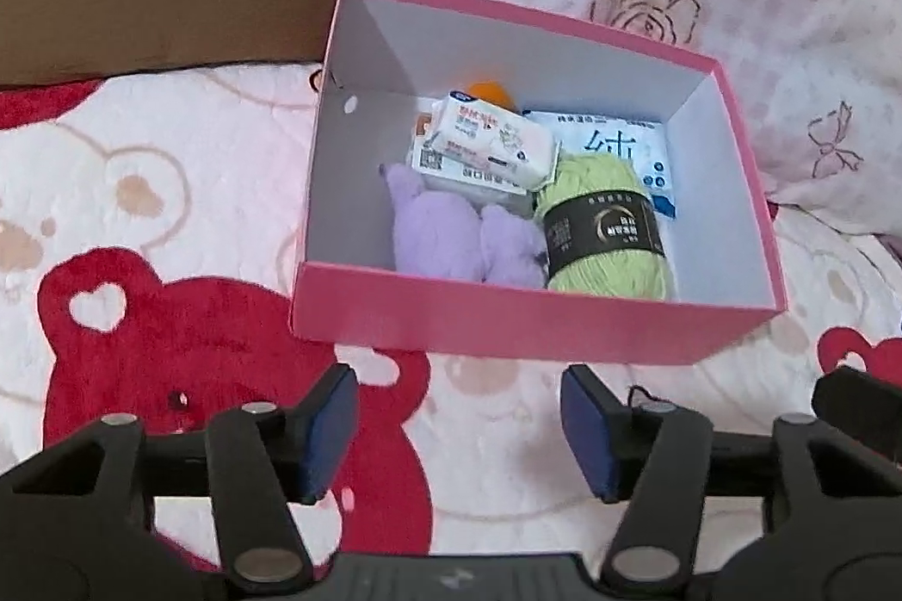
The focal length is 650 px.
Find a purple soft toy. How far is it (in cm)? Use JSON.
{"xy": [514, 243], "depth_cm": 40.4}
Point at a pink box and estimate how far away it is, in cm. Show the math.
Pixel: (404, 44)
Edge pixels: (311, 154), (768, 214)
Size in the image = sqrt((768 - 311)^2 + (214 - 154)^2) = 461 px
Physical size: about 31.1 cm
Depth = focal length * physical size / size in the image = 650 * 31.1 / 461 = 43.9 cm
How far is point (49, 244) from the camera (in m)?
0.352
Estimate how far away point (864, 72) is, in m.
0.457
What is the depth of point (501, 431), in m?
0.379
